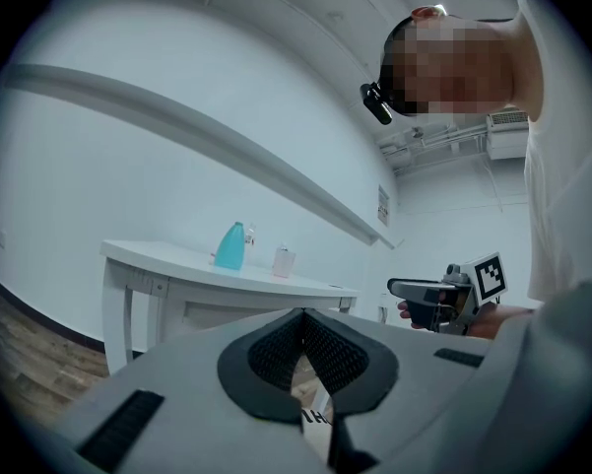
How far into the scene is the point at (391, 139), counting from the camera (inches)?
That's 74 in.
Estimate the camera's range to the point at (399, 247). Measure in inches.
It's roughly 87 in from the lens.
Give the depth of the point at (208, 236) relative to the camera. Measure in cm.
Close to 79 cm.
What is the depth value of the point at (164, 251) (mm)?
About 310 mm.
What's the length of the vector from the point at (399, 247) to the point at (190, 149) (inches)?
115 in
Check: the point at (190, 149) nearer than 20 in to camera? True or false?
false
